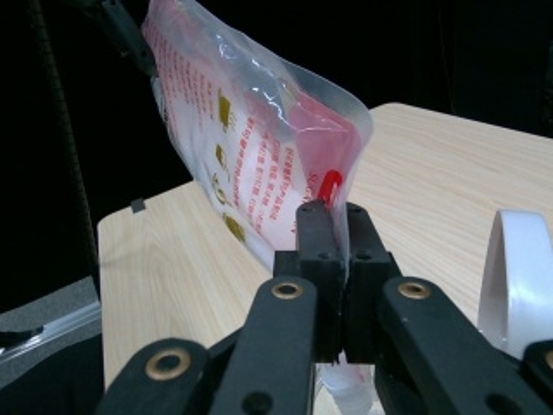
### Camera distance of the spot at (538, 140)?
about 492 mm

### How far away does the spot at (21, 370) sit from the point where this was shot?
about 1274 mm

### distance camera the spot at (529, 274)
about 93 mm

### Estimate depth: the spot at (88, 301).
about 1487 mm

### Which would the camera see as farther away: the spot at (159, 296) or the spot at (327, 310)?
the spot at (159, 296)

